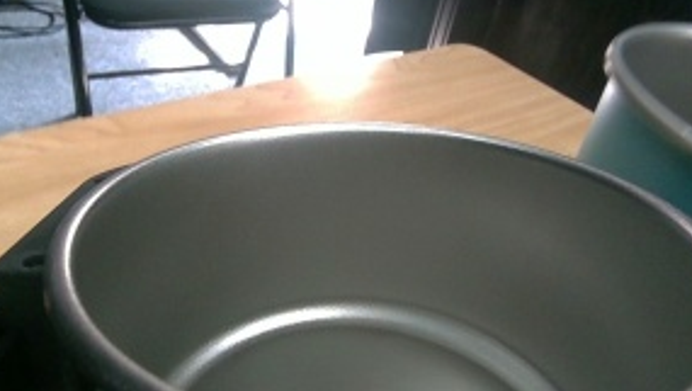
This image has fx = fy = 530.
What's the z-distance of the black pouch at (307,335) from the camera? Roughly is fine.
I can't answer that: there isn't a black pouch in the photo.

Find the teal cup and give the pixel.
(688,163)

